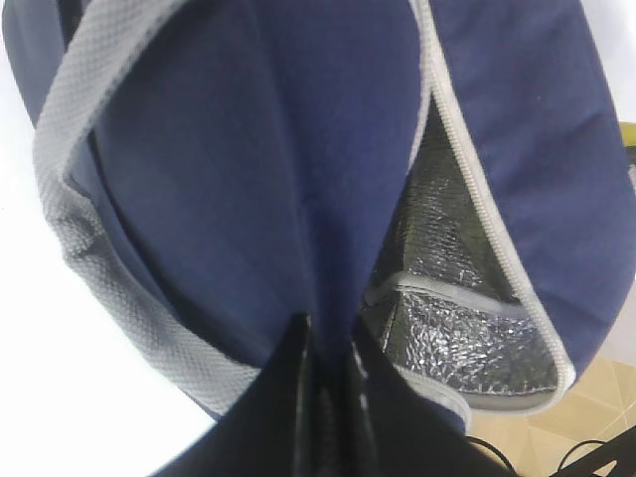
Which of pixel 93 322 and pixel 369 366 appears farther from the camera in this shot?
pixel 93 322

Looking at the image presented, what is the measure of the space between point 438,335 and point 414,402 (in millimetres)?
178

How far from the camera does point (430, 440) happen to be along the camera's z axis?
0.226 ft

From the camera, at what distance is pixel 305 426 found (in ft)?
0.238

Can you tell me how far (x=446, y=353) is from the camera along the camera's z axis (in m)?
0.247

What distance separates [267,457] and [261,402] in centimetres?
1.6

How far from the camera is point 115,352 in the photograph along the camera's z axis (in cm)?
29.8

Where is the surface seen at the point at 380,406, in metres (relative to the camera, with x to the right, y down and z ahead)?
(0.010, 0.029, 0.078)

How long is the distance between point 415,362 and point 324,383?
16.6cm

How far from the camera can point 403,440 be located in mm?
69

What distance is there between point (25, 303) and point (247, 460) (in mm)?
264

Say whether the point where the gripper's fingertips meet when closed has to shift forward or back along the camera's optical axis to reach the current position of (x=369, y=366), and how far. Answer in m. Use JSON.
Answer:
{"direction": "back", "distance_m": 0.029}

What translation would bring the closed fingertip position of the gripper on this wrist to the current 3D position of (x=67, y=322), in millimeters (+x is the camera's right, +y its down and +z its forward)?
(-148, 23, 166)

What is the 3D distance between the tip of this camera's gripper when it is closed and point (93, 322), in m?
0.220

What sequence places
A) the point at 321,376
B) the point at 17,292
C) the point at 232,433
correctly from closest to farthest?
1. the point at 232,433
2. the point at 321,376
3. the point at 17,292

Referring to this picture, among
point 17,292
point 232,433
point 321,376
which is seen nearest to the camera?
point 232,433

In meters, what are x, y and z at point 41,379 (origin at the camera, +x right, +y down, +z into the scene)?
(-0.158, 0.090, 0.283)

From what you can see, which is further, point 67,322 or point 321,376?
point 67,322

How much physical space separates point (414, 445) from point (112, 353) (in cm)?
27.2

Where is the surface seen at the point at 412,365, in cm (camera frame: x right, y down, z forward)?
(4.9, 7.3, 25.2)

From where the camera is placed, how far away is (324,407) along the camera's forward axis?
0.094 metres

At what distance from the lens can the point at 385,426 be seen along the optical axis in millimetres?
72

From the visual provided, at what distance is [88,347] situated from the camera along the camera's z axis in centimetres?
29.2

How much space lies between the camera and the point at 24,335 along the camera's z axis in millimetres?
278
